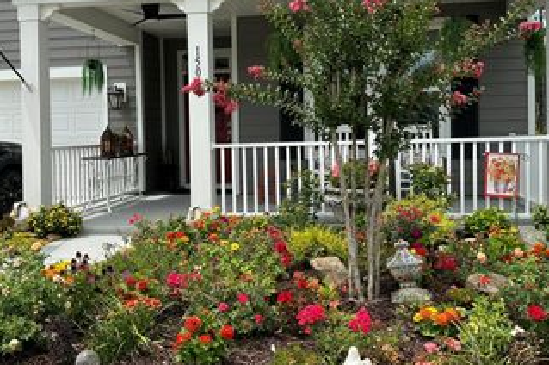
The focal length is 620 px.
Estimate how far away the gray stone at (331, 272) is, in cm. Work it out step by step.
Opposite edges: (319, 256), (344, 285)
Physical size ≈ 28.7 cm
Size in pixels = √((344 - 319)² + (285 - 256)²) = 38 px
Depth = focal length × physical size / size in pixels = 620 × 28.7 / 38 = 468.3 cm
